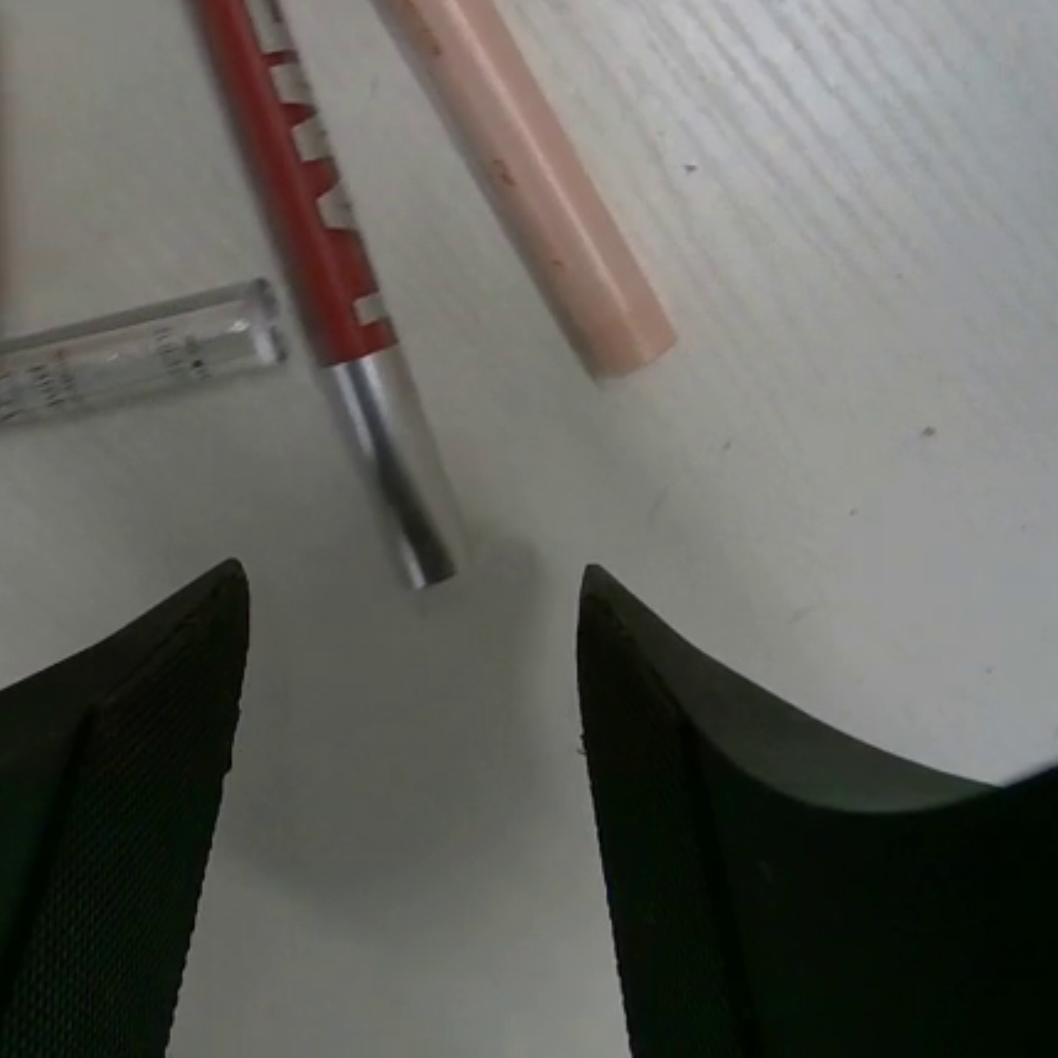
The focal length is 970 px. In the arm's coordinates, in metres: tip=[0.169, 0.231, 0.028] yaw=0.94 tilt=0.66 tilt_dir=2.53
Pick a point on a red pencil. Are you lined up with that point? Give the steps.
Red pencil: pixel (289, 149)
Spot straight below the gripper: (413, 558)
Gap right in the image ≈ -0.018 m
Gap up in the image ≈ 0.066 m
Image right, in the arm's axes = (cos(yaw), sin(yaw)) = (cos(0.94), sin(0.94)) = (0.590, 0.808)
Image up, in the arm's axes = (-sin(yaw), cos(yaw)) = (-0.808, 0.590)
Move = gap right × image right + gap up × image up = -0.018 × (0.590, 0.808) + 0.066 × (-0.808, 0.590) = (-0.064, 0.024) m
Target = tip + move = (0.169, 0.231) + (-0.064, 0.024) = (0.105, 0.255) m
Length of the move = √((-0.064)² + 0.024²) = 0.068 m
Lined up (within 0.02 m)? 0.068 ≥ 0.02, so no
